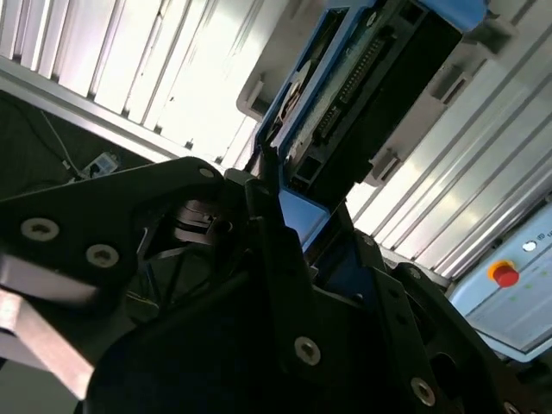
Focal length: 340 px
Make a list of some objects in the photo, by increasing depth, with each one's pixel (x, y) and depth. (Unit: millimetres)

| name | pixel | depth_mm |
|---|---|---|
| blue electronic device | [516, 322] | 535 |
| white electrical connector | [105, 164] | 1301 |

